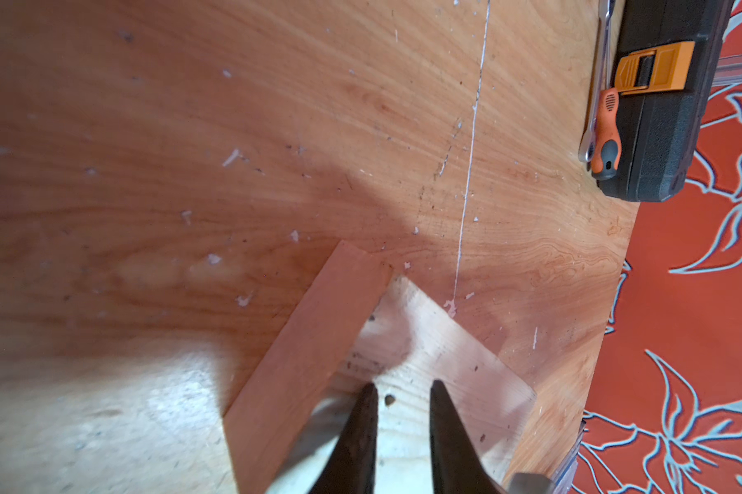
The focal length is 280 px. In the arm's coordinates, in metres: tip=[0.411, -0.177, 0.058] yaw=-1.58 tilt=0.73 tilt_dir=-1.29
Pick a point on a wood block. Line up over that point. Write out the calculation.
Wood block: at (367, 330)
Spot straight below the gripper: (390, 386)
Error right in the picture ≈ -0.008 m
Error up in the picture ≈ 0.025 m
Picture right, in the arm's axes = (cos(yaw), sin(yaw)) = (cos(-1.58), sin(-1.58)) = (-0.009, -1.000)
Picture up, in the arm's axes = (-sin(yaw), cos(yaw)) = (1.000, -0.009)
Move = error right × picture right + error up × picture up = -0.008 × (-0.009, -1.000) + 0.025 × (1.000, -0.009) = (0.025, 0.008) m
New position = tip + move = (0.411, -0.177) + (0.025, 0.008) = (0.436, -0.169) m
Length of the move = √(0.025² + 0.008²) = 0.026 m
Already lined up (within 0.02 m)? 0.026 ≥ 0.02, so no
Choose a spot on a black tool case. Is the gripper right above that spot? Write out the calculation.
Black tool case: at (658, 119)
Spot straight below the gripper: (390, 386)
Error right in the picture ≈ 0.341 m
Error up in the picture ≈ 0.106 m
Picture right, in the arm's axes = (cos(yaw), sin(yaw)) = (cos(-1.58), sin(-1.58)) = (-0.009, -1.000)
Picture up, in the arm's axes = (-sin(yaw), cos(yaw)) = (1.000, -0.009)
Move = error right × picture right + error up × picture up = 0.341 × (-0.009, -1.000) + 0.106 × (1.000, -0.009) = (0.103, -0.342) m
New position = tip + move = (0.411, -0.177) + (0.103, -0.342) = (0.514, -0.519) m
Length of the move = √(0.103² + (-0.342)²) = 0.357 m
Lined up (within 0.02 m)? 0.357 ≥ 0.02, so no
